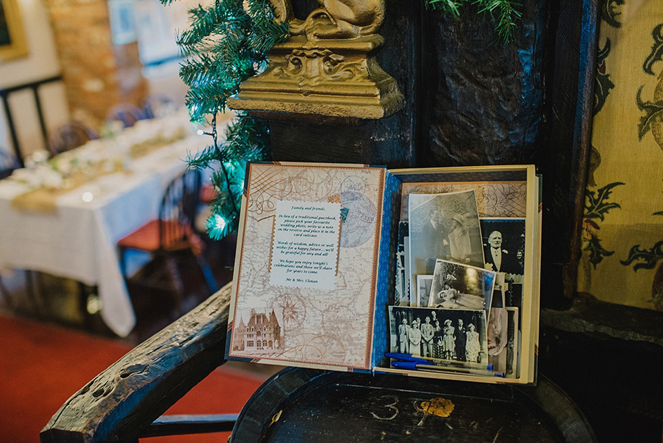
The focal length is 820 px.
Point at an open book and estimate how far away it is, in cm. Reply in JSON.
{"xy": [370, 276], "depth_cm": 101.0}
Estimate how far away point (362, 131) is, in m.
1.05
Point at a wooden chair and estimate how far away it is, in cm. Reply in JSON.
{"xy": [301, 399], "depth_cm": 106.0}
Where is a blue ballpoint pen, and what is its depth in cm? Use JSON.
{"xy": [443, 368], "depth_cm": 101.2}
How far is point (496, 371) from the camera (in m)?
1.00
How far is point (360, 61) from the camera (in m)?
0.99
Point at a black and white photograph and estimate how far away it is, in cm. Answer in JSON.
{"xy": [439, 333], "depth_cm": 102.0}
